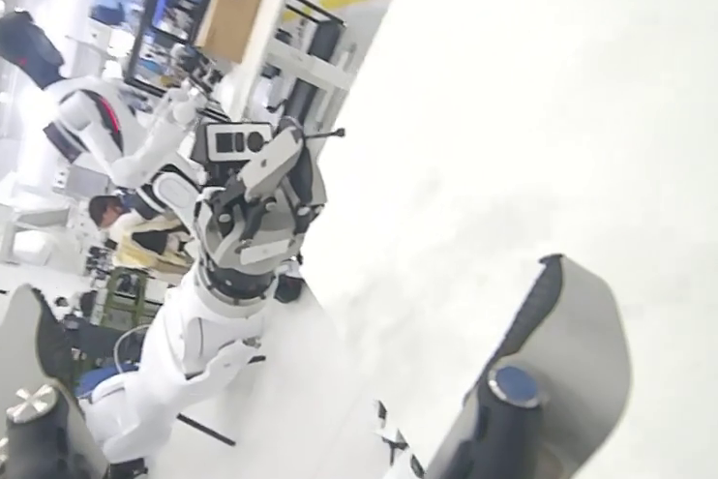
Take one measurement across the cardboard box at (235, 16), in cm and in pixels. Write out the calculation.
Physical span ≈ 18.1 cm
Edge pixels: (207, 7), (253, 22)
Span in pixels = √((253 - 207)² + (22 - 7)²) = 48 px
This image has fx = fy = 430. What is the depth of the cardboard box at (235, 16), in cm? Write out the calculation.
Distance from the camera = focal length · physical span / span in pixels = 430 · 18.1 / 48 = 162.1 cm
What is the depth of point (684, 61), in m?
0.26
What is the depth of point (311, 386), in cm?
206.7
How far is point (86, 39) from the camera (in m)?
4.68
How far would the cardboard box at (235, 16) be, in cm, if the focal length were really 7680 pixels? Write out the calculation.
Distance from the camera = focal length · physical span / span in pixels = 7680 · 18.1 / 48 = 2896.0 cm
